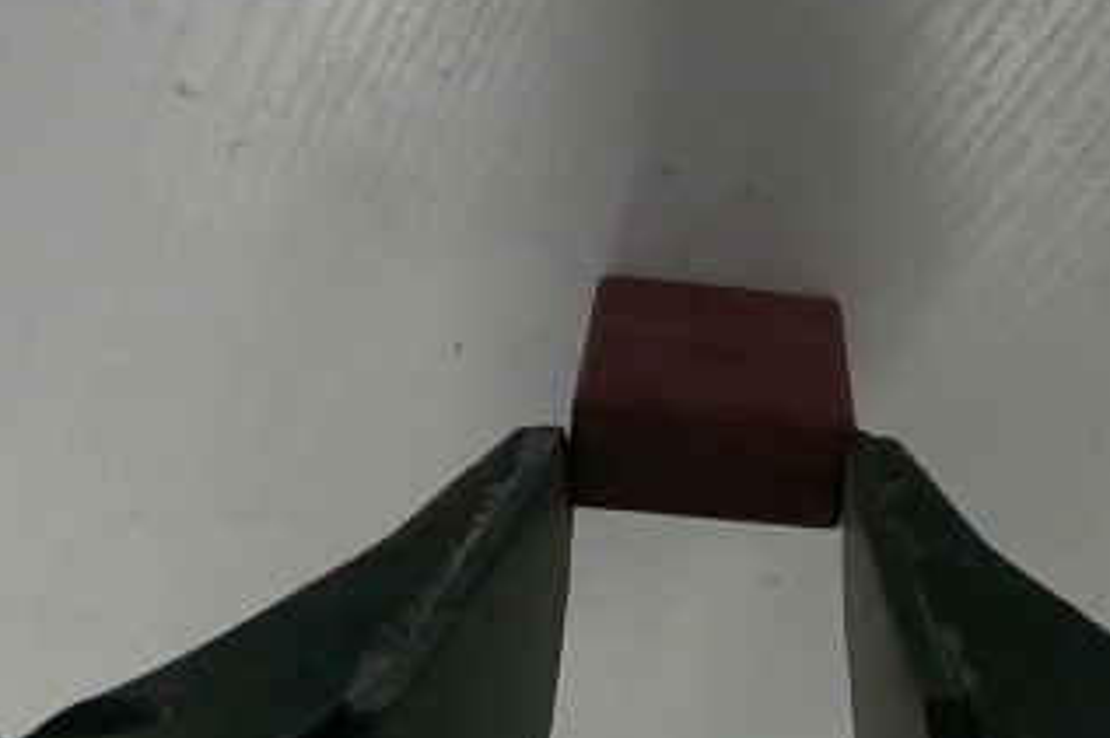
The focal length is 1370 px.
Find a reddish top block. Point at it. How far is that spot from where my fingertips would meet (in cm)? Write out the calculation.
Where the fingertips would meet: pixel (709, 464), depth ≈ 14.9 cm
Reddish top block: pixel (716, 389), depth ≈ 14.5 cm
Forward = object depth − fingertip depth = 14.5 − 14.9 = -0.4 cm
Right of the fingertips ≈ 0.1 cm
Down from the fingertips ≈ -0.8 cm
Total distance = √(forward² + right² + down²) = √((-0.4)² + 0.1² + (-0.8)²) = 0.9 cm
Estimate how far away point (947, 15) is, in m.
0.150
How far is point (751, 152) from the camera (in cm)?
15.8
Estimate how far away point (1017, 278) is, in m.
0.166
